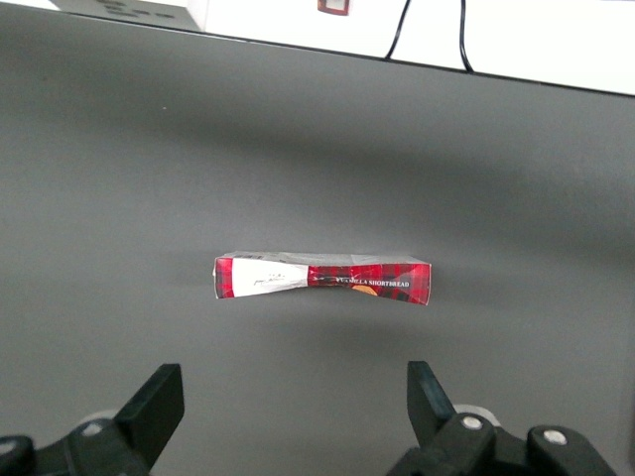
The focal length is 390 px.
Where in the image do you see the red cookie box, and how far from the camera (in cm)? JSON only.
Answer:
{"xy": [323, 280], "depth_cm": 37.1}

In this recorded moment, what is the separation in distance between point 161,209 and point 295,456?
0.36 metres

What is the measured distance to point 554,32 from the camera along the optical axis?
0.46m

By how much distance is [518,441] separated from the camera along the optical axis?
0.337 feet

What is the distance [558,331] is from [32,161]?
0.69 meters

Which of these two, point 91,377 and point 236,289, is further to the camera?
point 91,377

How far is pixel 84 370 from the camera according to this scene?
1.609 feet

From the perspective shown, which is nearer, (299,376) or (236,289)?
(236,289)

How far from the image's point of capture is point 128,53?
0.46 m

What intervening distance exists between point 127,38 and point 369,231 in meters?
0.38

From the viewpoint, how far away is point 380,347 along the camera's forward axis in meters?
0.49

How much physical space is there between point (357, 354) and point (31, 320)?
16.43 inches

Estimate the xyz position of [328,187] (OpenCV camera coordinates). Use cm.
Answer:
(1.0, -6.8, 47.4)

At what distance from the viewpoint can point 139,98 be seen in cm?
46.8

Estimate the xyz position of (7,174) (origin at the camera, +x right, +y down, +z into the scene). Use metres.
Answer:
(-0.387, -0.086, 0.474)

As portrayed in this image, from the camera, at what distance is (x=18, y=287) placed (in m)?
0.48

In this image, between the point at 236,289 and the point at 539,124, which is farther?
the point at 539,124

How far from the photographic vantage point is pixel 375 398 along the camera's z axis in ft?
1.61
